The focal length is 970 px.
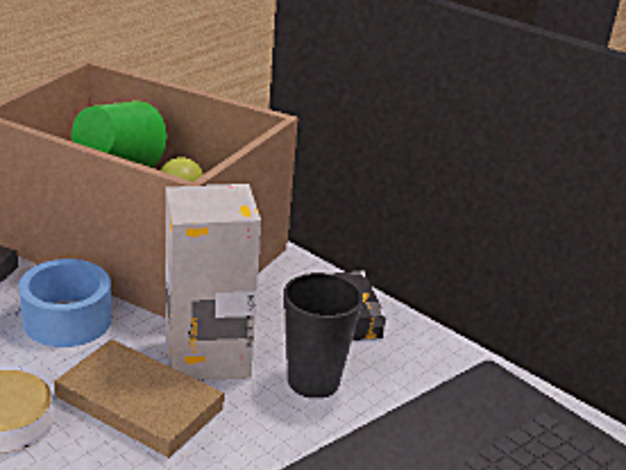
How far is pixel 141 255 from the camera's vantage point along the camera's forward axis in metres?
1.01

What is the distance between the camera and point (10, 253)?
1.08m

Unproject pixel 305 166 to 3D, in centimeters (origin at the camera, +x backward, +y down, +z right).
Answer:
(-154.6, -10.5, -1.7)

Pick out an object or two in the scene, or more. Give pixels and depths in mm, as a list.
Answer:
- cup (123, 130): 1061 mm

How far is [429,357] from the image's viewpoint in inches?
40.07

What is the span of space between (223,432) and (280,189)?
0.32 metres

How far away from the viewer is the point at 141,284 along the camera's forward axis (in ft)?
3.38

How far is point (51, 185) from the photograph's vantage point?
103.4 cm

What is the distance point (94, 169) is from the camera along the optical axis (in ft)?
3.25

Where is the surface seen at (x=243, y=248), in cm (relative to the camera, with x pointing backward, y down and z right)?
(-88.0, 1.2, -6.4)

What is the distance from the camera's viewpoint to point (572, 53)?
1187mm

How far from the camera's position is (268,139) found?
1043 millimetres
